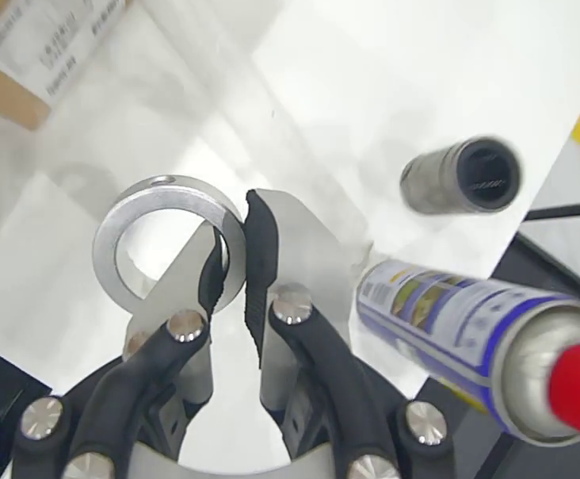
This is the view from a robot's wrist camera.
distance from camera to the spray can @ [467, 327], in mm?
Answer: 188 mm
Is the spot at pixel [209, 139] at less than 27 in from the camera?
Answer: Yes
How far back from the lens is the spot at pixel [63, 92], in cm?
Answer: 26.6 cm
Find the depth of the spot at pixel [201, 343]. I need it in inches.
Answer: 3.3 in
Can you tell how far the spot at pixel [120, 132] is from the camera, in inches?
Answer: 11.0 in
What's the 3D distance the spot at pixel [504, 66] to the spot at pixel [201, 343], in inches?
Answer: 14.3 in
